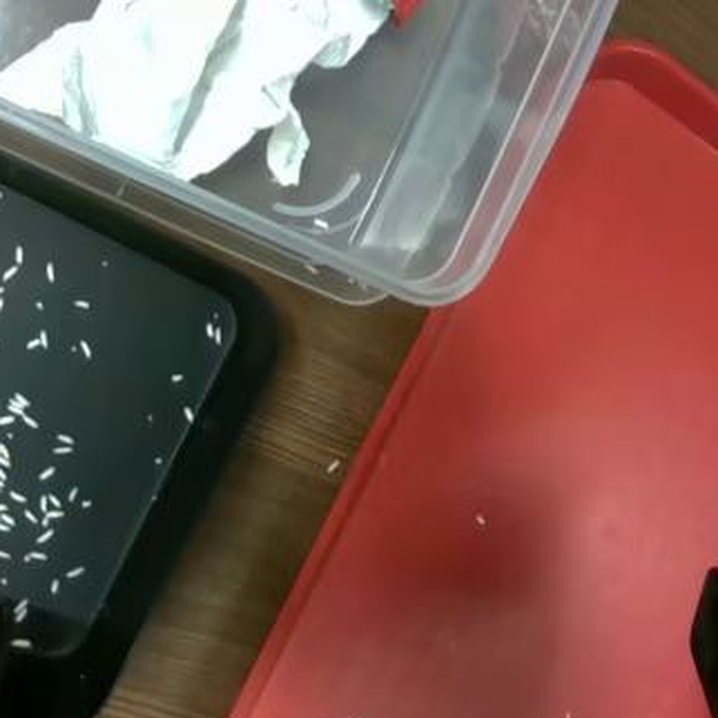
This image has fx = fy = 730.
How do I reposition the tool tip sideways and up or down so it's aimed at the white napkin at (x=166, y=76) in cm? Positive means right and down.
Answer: (-6.1, -4.8)
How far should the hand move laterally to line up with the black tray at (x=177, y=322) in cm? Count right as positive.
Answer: -6.8
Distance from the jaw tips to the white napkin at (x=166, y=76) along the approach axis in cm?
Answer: 18.7
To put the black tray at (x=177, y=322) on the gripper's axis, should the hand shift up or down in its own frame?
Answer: down
